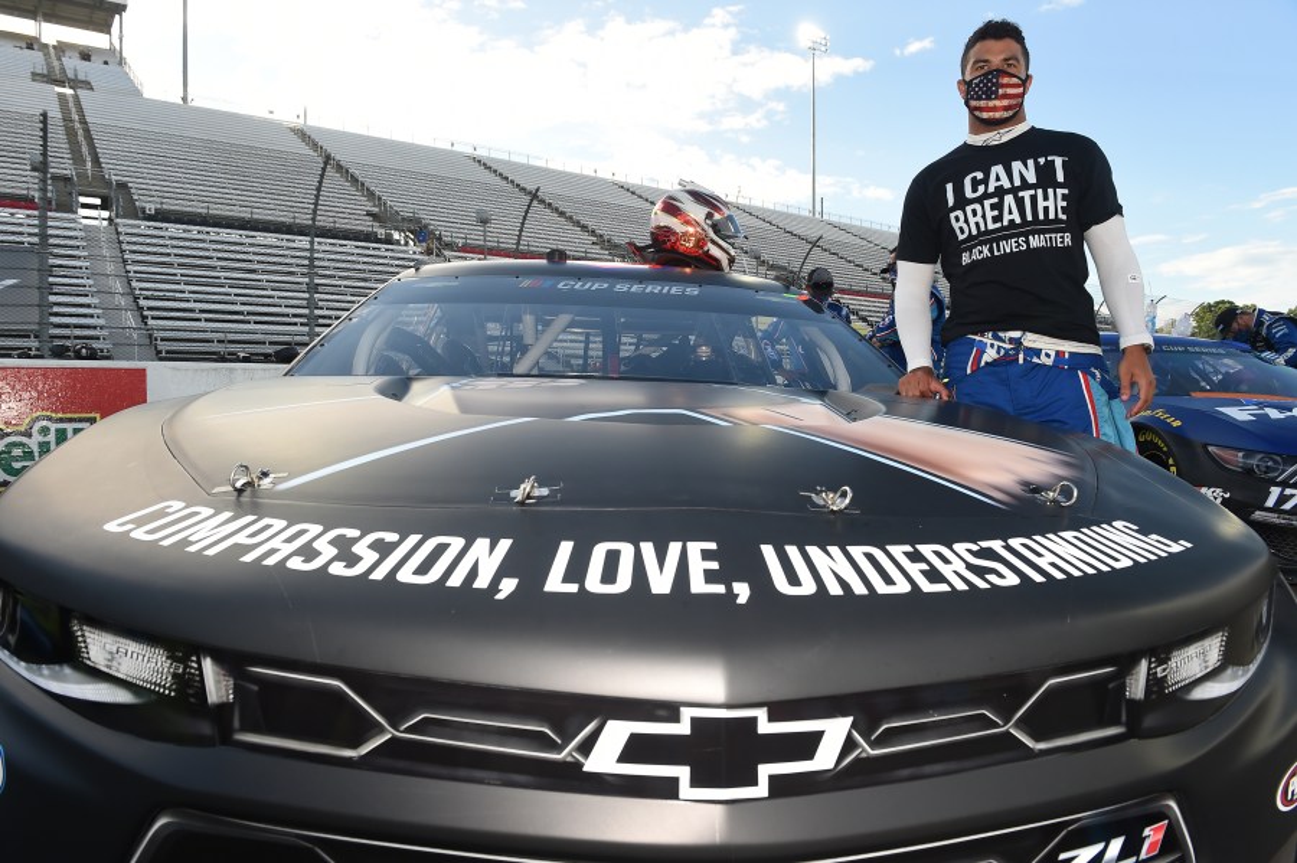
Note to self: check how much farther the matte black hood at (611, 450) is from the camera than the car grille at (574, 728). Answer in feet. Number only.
1.2
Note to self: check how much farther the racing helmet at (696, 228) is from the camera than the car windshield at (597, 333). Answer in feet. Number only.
4.3
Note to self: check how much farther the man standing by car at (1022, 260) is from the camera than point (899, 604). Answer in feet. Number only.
4.3
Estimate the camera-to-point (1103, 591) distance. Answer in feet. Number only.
4.7
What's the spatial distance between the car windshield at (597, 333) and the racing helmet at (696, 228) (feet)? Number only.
4.7
